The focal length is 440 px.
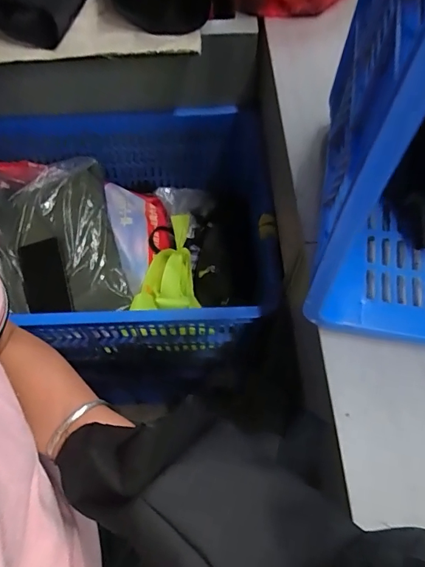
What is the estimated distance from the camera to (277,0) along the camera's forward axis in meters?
0.68

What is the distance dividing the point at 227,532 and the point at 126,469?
3.07 inches

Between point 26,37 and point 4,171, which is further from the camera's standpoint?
point 4,171

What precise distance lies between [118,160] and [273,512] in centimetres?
73.8

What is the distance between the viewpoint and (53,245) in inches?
30.91

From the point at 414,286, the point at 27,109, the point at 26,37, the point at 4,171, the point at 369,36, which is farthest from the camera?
the point at 4,171

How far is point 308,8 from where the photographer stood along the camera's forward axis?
68.6 centimetres

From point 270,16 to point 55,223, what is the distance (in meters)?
0.48

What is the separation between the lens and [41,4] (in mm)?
653

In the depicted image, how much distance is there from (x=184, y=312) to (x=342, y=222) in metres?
0.33

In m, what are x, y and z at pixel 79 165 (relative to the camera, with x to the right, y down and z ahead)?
(-0.244, -0.213, 0.796)

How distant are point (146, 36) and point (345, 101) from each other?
0.35 m

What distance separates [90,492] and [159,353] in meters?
0.50

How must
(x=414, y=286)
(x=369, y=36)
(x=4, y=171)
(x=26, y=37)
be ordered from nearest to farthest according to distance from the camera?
1. (x=369, y=36)
2. (x=414, y=286)
3. (x=26, y=37)
4. (x=4, y=171)

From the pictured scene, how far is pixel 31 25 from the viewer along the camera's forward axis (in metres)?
0.65

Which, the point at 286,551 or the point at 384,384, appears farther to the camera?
the point at 384,384

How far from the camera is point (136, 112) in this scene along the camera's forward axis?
2.559 ft

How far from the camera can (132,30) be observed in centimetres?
65.3

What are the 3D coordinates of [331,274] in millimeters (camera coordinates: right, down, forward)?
(105, -7, 398)

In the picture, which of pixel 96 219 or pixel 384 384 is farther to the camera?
pixel 96 219

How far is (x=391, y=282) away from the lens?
477 millimetres

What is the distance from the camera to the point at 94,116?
77.1 cm

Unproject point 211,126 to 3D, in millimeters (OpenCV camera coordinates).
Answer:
(-5, -287, 820)
